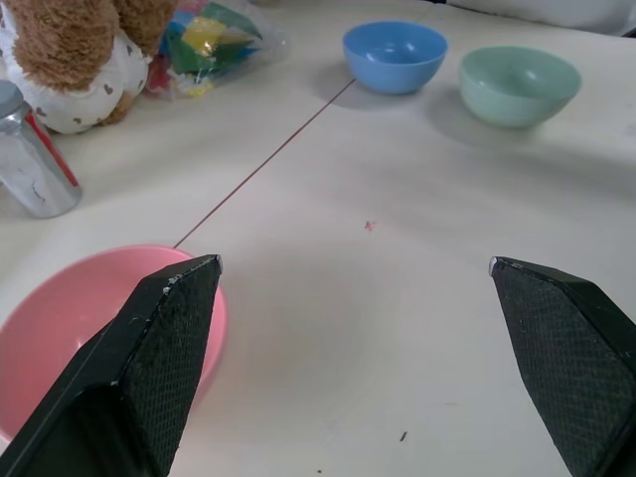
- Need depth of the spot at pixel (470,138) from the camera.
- 0.410 m.
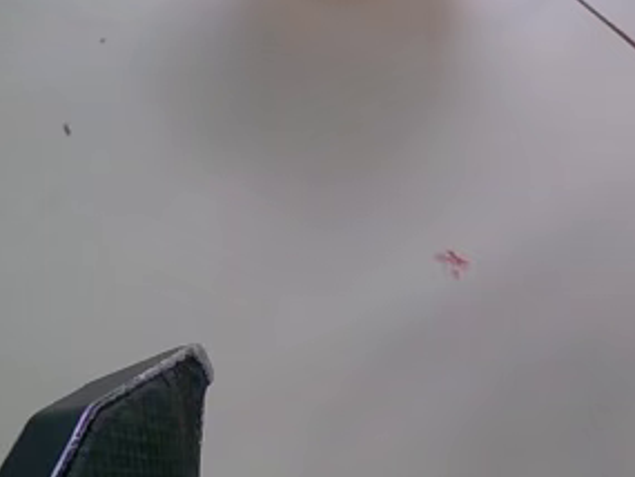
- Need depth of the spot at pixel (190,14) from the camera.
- 0.409 m.
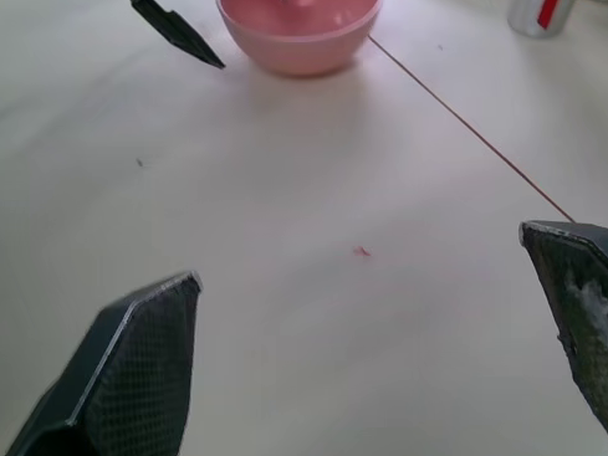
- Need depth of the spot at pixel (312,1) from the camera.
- 0.437 m.
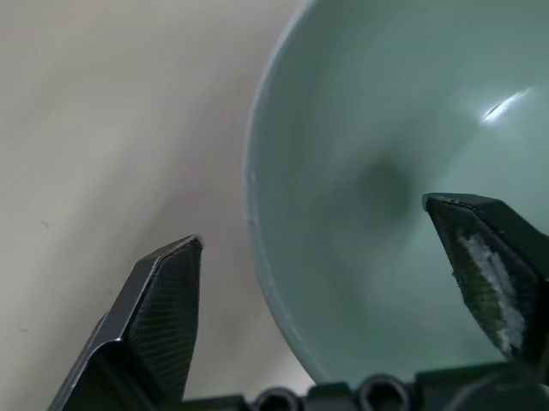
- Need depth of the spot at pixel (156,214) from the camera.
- 0.127 m.
